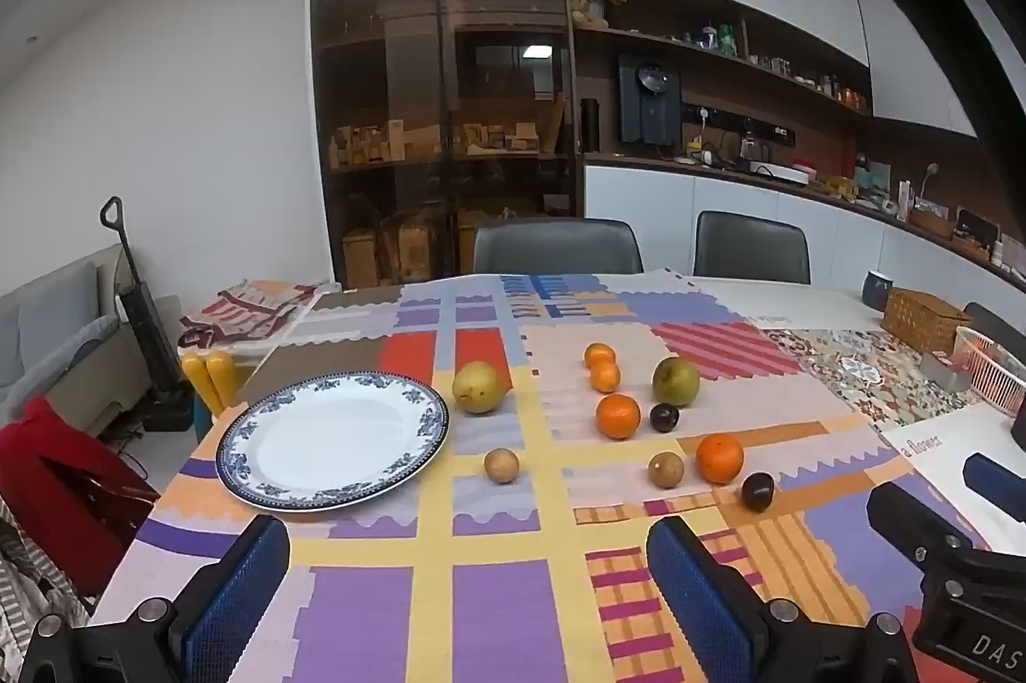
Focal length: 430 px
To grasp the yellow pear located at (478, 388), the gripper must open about 2.0 inches.
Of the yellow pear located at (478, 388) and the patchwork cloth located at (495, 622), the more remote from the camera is the yellow pear.
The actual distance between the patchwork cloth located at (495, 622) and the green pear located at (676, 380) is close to 11.0 inches.
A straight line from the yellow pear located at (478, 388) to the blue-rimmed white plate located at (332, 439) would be 5.5 inches long.
